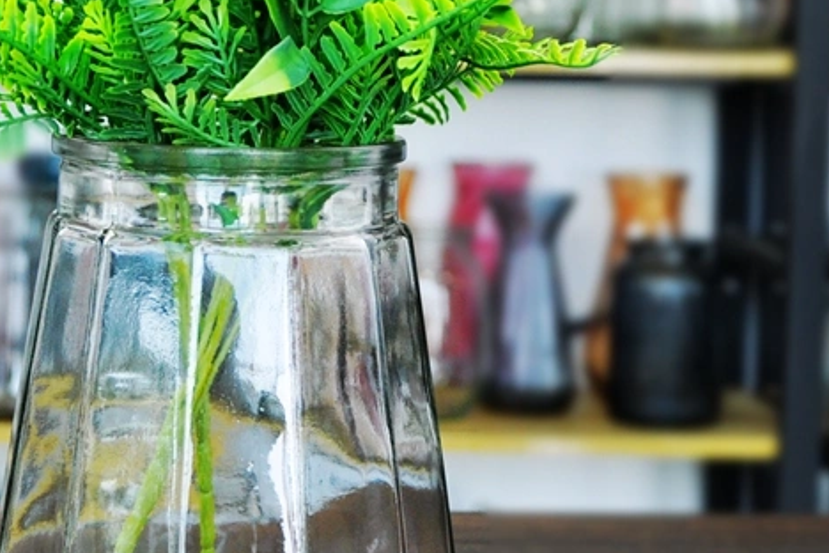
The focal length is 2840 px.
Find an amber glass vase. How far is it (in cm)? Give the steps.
Location: (631, 224)
Edges: (590, 381), (656, 172)
Apparent size = √((656 - 590)² + (381 - 172)²) = 219 px
Real size ≈ 21.6 cm
Distance = focal length · real size / apparent size = 2840 · 21.6 / 219 = 280.1 cm
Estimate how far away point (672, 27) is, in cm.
273.6
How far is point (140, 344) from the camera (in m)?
1.394
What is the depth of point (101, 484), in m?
1.397
